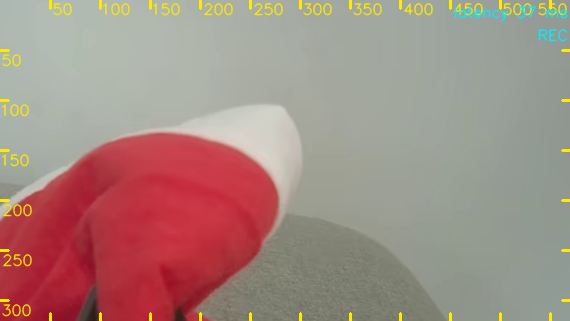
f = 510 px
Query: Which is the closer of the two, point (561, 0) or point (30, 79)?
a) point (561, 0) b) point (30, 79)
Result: b)
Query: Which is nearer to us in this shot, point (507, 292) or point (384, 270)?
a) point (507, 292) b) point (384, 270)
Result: b)
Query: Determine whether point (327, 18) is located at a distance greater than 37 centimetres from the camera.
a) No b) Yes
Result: b)
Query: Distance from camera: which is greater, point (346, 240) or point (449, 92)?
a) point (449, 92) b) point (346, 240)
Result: a)
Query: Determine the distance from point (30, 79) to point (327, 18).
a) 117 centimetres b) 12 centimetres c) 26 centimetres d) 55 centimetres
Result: c)
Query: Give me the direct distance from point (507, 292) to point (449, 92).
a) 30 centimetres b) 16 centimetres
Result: a)
